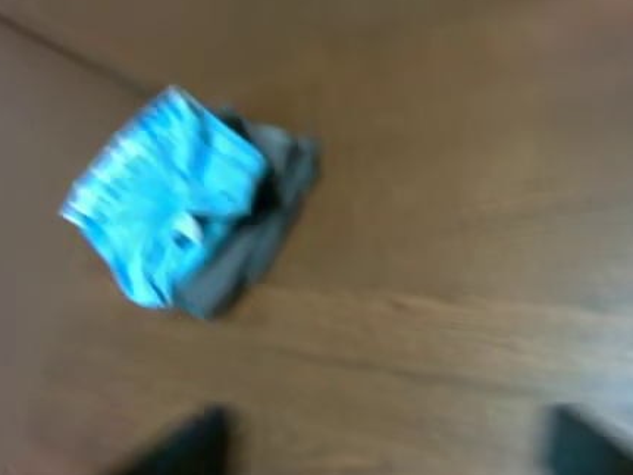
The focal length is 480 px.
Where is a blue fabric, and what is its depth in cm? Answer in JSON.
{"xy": [175, 172], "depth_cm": 58.4}
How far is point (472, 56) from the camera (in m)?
0.56
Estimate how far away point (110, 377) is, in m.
0.73
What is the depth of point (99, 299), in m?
0.83
